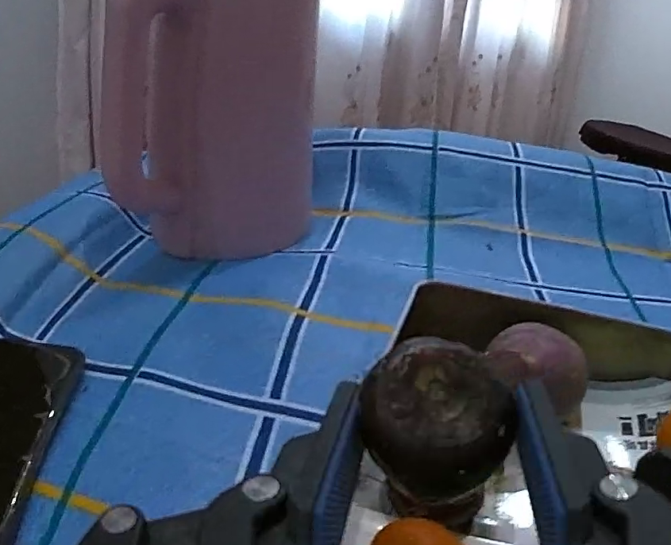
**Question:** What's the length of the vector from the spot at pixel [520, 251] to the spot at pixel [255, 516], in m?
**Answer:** 0.346 m

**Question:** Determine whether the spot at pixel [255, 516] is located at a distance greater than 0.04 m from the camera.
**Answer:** Yes

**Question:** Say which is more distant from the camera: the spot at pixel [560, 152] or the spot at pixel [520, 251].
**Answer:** The spot at pixel [560, 152]

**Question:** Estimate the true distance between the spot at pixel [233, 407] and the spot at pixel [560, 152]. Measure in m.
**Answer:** 0.391 m

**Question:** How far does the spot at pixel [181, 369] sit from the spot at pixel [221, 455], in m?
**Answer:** 0.062 m

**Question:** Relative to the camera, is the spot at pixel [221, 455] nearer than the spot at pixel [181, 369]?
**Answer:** Yes

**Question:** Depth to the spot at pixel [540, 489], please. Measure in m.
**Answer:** 0.079 m

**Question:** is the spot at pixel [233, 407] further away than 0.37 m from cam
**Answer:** No

